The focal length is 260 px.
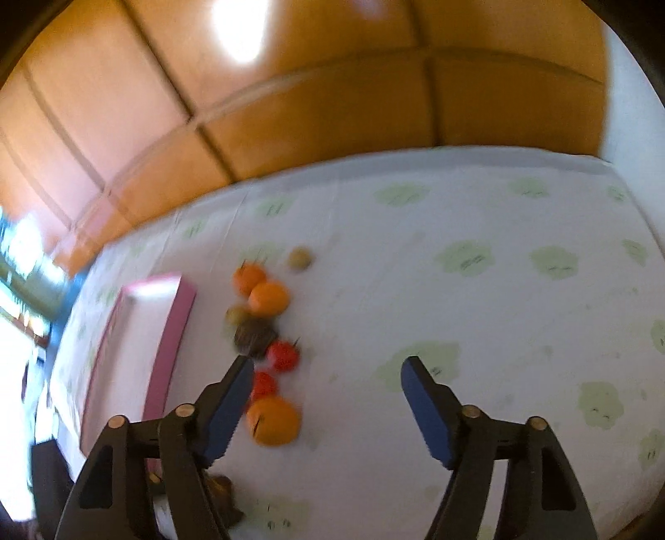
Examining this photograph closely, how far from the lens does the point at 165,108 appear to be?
28.8cm

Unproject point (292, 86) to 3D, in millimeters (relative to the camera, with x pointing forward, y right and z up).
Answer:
(276, -50, 291)

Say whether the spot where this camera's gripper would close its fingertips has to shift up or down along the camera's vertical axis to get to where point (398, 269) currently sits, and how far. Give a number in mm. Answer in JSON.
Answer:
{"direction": "up", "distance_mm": 55}

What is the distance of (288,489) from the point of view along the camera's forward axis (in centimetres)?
14.9

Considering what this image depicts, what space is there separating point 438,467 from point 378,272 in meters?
0.174

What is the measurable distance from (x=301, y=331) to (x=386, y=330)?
0.075 metres

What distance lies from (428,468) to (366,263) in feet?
0.611

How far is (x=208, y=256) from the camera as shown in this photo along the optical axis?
0.331 meters

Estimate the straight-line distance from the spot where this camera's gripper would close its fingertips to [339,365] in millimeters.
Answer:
72

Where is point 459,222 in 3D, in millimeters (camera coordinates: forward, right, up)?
(234, 137, 70)

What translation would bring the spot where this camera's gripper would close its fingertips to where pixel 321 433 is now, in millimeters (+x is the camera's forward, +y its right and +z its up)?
(41, -6, -72)

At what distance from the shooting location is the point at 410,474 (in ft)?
0.443

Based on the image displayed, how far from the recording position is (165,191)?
0.457 m

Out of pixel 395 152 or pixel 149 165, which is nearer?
pixel 395 152

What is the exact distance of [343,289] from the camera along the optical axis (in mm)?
235

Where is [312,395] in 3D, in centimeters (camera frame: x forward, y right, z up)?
(18.9, -1.2, -8.4)

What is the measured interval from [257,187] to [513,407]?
0.439m

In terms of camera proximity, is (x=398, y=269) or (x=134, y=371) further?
(x=134, y=371)

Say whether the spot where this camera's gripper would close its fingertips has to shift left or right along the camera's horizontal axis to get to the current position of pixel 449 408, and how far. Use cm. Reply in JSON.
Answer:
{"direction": "right", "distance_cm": 4.0}

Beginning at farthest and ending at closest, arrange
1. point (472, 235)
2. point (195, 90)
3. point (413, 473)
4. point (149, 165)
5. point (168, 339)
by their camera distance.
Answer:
point (149, 165) > point (195, 90) > point (168, 339) > point (472, 235) > point (413, 473)

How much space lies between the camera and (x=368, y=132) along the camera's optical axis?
0.329m

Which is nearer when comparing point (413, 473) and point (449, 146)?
point (413, 473)

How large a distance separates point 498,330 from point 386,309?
98mm

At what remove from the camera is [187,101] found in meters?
0.286

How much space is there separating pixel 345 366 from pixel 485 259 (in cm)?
16.0

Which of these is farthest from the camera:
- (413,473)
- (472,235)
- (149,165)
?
(149,165)

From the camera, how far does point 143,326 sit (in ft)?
0.963
